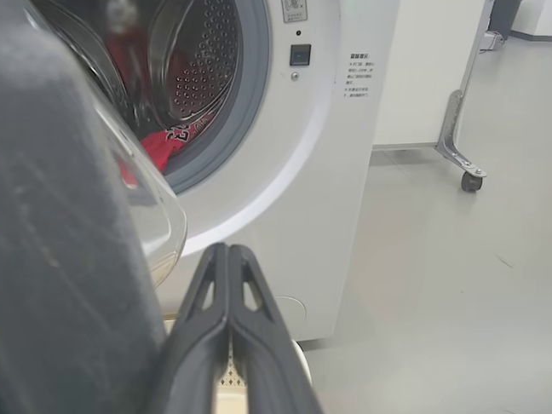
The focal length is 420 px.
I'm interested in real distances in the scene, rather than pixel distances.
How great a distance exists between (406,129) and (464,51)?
9.53 inches

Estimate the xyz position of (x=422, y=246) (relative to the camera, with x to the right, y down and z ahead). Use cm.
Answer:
(32.4, 8.9, 97.7)

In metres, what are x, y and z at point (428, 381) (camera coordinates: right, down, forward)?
(0.232, 0.269, 0.671)

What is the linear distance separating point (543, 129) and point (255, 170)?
5.233ft

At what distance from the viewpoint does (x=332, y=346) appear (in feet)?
2.326

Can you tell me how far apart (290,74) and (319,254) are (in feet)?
0.794

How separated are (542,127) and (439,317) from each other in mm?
1253

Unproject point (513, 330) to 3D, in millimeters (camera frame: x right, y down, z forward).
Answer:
(417, 218, 784)

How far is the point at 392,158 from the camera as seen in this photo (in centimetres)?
136.5

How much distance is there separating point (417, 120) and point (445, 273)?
0.514 m

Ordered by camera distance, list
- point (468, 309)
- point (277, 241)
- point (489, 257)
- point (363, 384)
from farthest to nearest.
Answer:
point (489, 257) → point (468, 309) → point (363, 384) → point (277, 241)

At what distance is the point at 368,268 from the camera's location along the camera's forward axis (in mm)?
894

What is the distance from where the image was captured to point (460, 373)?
0.690 metres

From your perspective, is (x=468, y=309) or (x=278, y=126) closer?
(x=278, y=126)

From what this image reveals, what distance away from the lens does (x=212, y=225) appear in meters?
0.504

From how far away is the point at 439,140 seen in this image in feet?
4.269

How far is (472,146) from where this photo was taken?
148.9 cm

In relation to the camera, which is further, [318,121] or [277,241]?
[277,241]

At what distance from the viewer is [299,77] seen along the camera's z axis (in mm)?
446

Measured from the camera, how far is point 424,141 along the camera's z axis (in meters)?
1.296

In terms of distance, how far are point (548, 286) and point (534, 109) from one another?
124.8 centimetres

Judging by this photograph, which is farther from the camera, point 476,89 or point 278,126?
point 476,89

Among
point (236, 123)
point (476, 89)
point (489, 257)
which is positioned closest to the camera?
point (236, 123)
